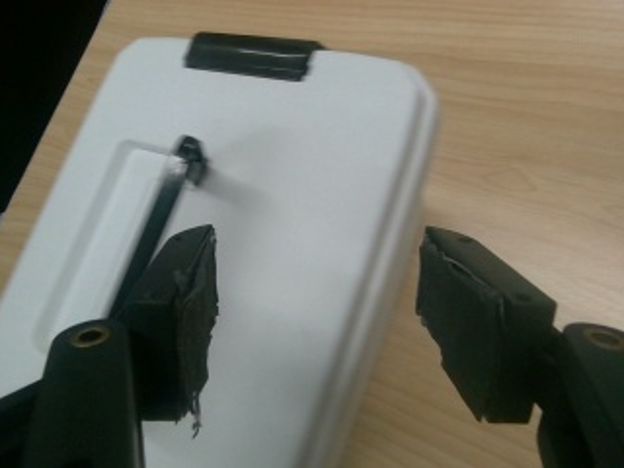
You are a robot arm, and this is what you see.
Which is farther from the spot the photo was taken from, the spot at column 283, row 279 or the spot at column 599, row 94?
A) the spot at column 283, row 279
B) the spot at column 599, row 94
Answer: B)
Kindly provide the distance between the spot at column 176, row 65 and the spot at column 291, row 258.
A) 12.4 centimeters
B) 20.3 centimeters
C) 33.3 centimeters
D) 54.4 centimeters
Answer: A)
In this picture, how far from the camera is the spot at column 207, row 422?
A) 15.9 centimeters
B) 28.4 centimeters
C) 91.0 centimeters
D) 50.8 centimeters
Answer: A)
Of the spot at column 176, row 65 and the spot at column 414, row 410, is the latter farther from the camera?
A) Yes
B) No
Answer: A)
